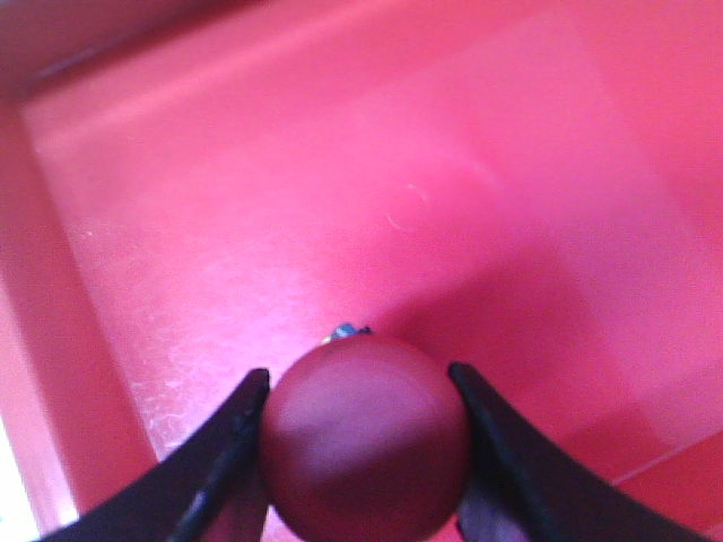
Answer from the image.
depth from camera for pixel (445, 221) 194mm
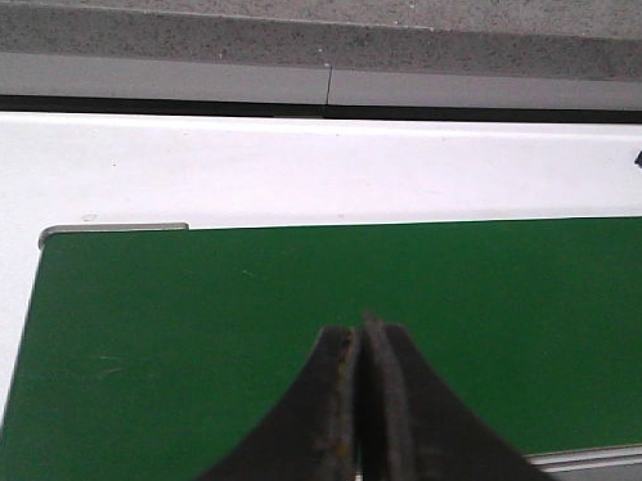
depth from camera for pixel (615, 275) 376mm
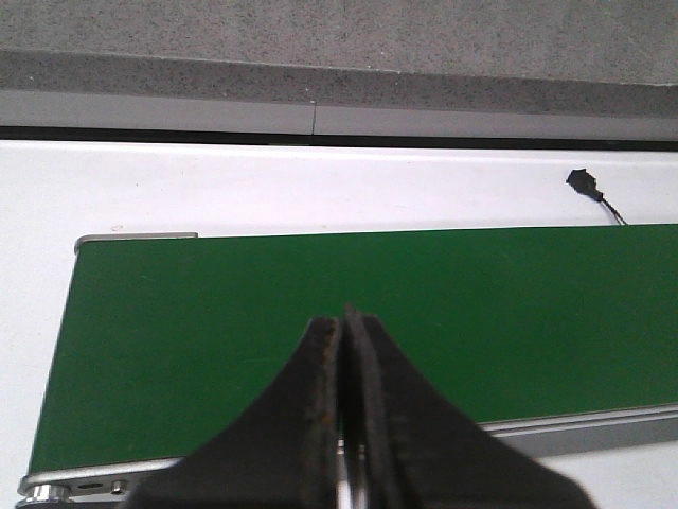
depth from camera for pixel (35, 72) 460mm
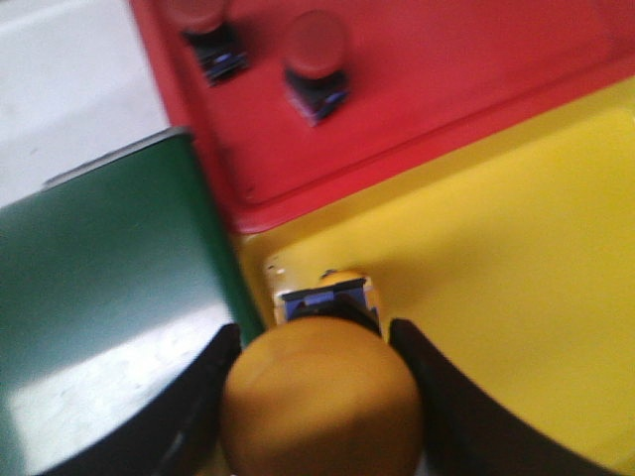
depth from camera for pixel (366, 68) 352mm
